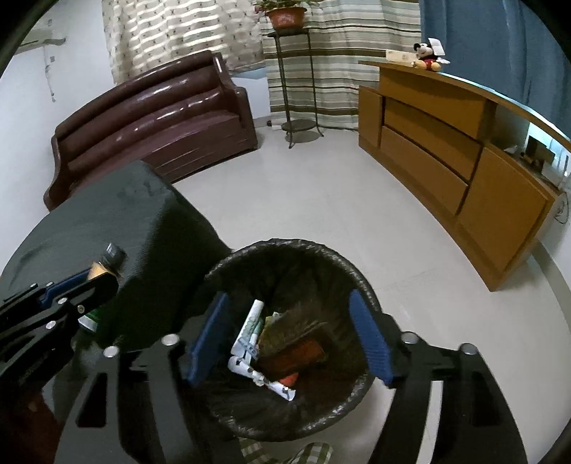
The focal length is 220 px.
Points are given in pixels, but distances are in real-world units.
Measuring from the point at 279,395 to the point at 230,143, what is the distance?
1.652 metres

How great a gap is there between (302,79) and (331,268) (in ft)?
5.998

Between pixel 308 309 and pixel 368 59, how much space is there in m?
1.774

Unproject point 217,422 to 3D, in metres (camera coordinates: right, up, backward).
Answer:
(-0.068, -0.185, -0.149)

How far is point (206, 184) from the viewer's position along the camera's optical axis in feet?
4.754

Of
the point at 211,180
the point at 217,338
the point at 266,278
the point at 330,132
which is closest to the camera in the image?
the point at 217,338

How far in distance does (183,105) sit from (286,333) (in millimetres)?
2030

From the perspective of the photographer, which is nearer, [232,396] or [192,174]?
[232,396]

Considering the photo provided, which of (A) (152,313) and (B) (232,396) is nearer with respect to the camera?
(A) (152,313)

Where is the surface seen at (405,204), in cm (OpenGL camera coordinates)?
(62.1, 14.7, -102.7)

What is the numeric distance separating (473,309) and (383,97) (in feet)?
3.744

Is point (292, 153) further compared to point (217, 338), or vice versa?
point (292, 153)

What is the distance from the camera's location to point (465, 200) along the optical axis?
679 millimetres

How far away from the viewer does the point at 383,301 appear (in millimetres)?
701

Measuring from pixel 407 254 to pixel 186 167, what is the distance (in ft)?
5.066

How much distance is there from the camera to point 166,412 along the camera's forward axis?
0.125 ft

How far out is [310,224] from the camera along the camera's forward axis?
1.034 meters

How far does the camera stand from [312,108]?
5.539ft

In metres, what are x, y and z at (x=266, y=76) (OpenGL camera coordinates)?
(-0.182, 1.455, -1.702)

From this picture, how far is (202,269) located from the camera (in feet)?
0.895

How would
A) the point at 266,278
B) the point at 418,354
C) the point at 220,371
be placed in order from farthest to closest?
the point at 266,278, the point at 220,371, the point at 418,354

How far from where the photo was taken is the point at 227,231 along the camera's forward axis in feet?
3.546

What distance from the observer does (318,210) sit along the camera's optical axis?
1095 mm
